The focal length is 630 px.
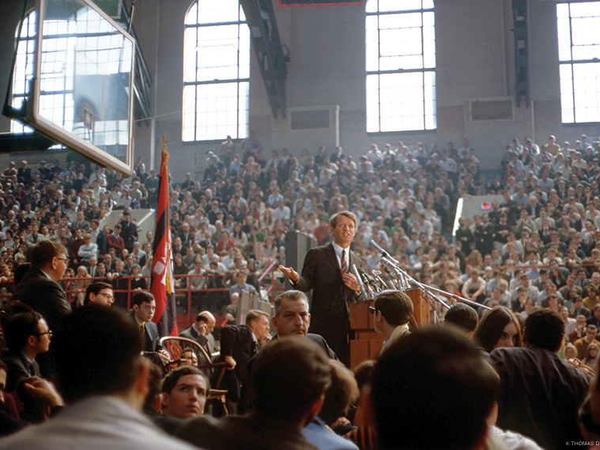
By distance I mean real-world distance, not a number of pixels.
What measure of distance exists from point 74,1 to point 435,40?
15.4m

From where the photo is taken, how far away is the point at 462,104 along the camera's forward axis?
62.8ft

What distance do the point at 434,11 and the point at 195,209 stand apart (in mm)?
10070

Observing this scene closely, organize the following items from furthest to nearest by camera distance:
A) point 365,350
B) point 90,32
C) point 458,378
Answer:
point 90,32 → point 365,350 → point 458,378

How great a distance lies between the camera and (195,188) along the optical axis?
54.8ft

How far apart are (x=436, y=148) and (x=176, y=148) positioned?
836 cm

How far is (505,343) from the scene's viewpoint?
9.89ft

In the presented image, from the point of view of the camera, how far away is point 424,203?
1465cm

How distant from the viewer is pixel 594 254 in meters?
10.8

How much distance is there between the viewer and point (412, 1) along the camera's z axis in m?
20.0

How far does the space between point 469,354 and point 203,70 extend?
68.5 feet

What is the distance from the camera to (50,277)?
371 cm

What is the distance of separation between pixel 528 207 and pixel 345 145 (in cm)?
758

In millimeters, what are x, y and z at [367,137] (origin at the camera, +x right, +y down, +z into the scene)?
(2093, -2721, 19530)

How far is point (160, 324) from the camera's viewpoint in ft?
23.5

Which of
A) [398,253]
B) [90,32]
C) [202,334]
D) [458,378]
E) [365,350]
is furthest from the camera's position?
[398,253]

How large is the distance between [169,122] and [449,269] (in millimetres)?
12525

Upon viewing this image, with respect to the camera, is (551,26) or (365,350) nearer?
(365,350)

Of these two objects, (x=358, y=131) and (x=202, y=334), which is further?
(x=358, y=131)

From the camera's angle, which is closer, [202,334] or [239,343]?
[239,343]

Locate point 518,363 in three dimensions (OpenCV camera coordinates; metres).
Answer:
(0.88, 0.56, 2.55)

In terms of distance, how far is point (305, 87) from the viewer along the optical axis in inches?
794

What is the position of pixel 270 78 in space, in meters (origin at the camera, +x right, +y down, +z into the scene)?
(-0.90, -4.46, 19.19)
